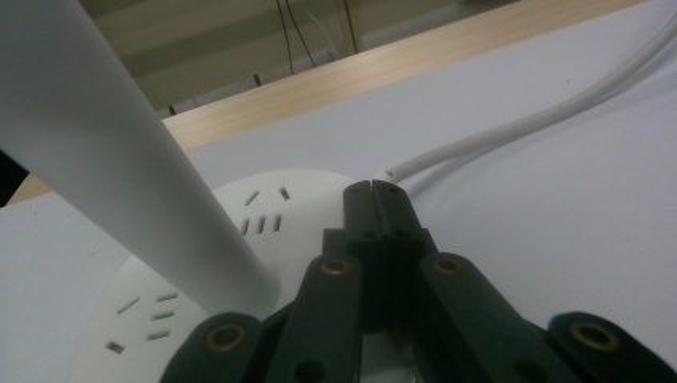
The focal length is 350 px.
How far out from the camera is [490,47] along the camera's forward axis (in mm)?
263

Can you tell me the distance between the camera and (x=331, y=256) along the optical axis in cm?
7.6

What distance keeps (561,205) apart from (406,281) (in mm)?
92

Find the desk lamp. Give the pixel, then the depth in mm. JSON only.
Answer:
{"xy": [240, 240], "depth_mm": 89}

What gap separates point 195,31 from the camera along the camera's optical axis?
1147mm

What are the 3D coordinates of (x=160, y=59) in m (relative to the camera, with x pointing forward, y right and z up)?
(1.181, -0.612, 0.453)

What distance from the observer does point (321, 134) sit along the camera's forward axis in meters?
0.203

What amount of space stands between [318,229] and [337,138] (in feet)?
0.307

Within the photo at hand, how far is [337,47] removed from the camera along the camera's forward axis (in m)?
1.308

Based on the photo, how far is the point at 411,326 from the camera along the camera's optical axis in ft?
0.260

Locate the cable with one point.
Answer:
(519,126)

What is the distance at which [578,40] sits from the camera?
0.204m

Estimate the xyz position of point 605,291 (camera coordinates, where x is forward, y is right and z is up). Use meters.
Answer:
(0.110, 0.086, -0.032)

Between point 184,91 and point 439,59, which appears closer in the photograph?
point 439,59

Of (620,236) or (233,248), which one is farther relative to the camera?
(620,236)

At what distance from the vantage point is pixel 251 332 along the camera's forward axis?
58 mm

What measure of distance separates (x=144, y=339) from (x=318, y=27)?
128.0 centimetres

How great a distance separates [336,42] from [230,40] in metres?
0.379

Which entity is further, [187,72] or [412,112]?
[187,72]
